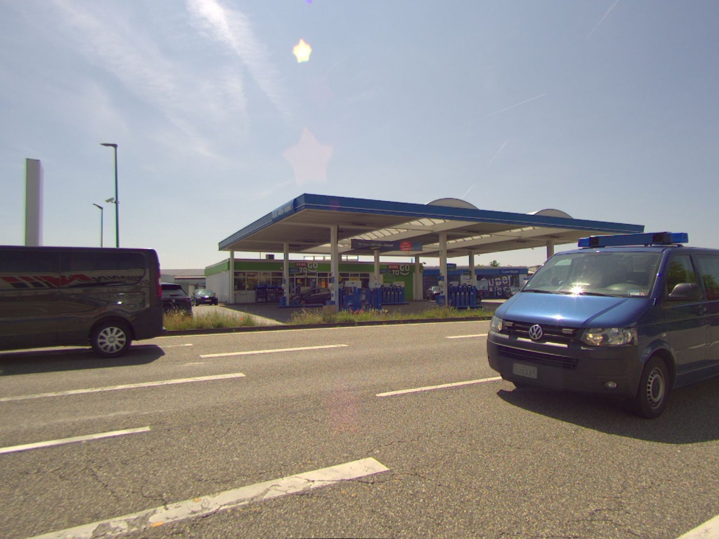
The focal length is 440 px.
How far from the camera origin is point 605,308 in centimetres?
547

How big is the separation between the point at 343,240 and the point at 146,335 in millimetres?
33633

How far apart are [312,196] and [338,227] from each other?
10.5 m

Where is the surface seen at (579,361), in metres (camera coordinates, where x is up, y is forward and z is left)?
(-1.11, 5.66, -2.75)

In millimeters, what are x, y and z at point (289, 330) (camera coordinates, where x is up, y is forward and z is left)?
(-1387, 10365, 1657)

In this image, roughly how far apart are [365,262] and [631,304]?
3967 centimetres

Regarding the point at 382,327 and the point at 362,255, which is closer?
the point at 382,327

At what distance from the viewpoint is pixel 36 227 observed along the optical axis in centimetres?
1085

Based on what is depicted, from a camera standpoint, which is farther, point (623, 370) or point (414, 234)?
point (414, 234)

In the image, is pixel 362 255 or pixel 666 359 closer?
pixel 666 359

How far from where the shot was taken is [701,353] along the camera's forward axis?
5.73 metres

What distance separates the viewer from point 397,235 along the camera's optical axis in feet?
94.9

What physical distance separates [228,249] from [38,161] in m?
27.1

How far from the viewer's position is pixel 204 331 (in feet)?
32.9

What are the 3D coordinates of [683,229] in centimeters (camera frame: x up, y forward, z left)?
(54, 647, -459)

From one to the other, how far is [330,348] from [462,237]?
3257 cm

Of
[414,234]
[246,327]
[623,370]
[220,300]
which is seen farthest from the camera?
[414,234]

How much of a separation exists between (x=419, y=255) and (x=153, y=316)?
4142 centimetres

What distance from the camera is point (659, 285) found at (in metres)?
5.73

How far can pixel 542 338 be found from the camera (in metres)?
6.08

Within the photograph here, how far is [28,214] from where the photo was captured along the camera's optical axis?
10653mm

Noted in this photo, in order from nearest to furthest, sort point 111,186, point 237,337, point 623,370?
point 623,370, point 237,337, point 111,186

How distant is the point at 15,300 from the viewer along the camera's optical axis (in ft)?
22.9
